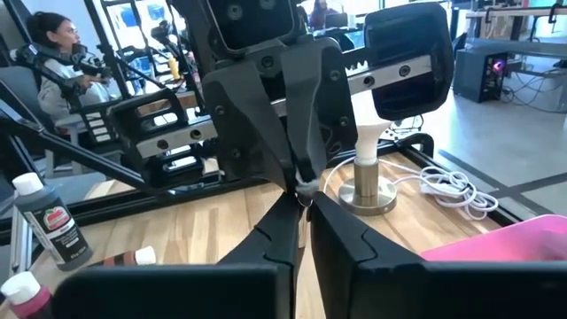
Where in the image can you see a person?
(55, 39)

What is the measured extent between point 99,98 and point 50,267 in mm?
1311

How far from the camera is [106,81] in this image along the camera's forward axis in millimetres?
1534

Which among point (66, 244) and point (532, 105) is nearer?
point (66, 244)

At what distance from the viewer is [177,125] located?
0.554ft

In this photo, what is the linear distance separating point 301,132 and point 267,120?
0.74 inches

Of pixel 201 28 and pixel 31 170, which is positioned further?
pixel 31 170

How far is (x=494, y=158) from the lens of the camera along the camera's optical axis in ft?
6.783

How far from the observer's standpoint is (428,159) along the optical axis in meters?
0.563

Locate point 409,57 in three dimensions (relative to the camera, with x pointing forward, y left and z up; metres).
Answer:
(0.157, -0.070, 0.054)

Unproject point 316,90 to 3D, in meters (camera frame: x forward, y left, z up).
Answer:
(0.124, -0.015, 0.028)

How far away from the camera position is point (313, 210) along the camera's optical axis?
0.100m

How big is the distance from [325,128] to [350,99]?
19mm

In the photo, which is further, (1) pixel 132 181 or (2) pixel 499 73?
(2) pixel 499 73

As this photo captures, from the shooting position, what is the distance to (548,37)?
104.32 inches

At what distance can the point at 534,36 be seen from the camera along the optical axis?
9.037 feet

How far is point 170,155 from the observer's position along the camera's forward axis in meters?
0.177

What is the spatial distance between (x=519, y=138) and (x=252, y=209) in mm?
2592
